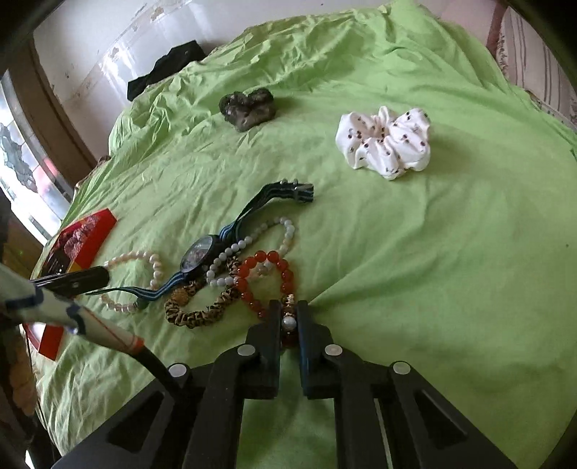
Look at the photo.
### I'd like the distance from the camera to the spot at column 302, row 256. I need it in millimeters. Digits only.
141

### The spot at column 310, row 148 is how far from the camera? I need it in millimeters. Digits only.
220

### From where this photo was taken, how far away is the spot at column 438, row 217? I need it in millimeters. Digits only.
116

